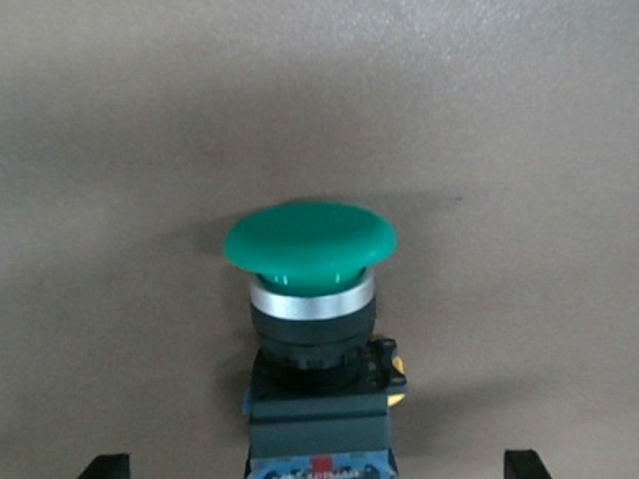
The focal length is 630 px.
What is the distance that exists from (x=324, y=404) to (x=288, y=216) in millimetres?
46

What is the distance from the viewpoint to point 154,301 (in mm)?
171

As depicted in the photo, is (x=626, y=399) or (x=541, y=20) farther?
(x=626, y=399)

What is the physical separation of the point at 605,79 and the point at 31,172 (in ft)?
0.481

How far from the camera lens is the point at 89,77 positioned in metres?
0.155

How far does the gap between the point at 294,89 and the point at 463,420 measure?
0.105 meters

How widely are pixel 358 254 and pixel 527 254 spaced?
55 mm

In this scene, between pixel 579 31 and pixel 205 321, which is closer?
pixel 579 31

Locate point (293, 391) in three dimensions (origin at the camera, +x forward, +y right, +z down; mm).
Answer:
(152, -6, 36)

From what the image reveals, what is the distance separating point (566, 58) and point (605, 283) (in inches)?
2.48

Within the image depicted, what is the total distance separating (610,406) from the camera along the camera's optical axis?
0.596 feet

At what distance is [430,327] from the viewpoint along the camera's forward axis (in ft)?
0.573

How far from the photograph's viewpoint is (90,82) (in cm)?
15.5

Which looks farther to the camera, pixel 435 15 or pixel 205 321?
pixel 205 321

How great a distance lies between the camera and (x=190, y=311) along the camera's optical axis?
0.565 feet

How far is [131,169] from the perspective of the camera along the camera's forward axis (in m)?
0.161

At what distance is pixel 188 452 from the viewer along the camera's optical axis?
0.184m

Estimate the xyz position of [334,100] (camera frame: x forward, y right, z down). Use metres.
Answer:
(0.157, 0.004, -0.035)

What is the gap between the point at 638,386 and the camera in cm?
18.0

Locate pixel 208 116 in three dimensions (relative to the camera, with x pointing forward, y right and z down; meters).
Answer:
(0.158, -0.027, -0.030)

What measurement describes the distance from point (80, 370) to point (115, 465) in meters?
0.038
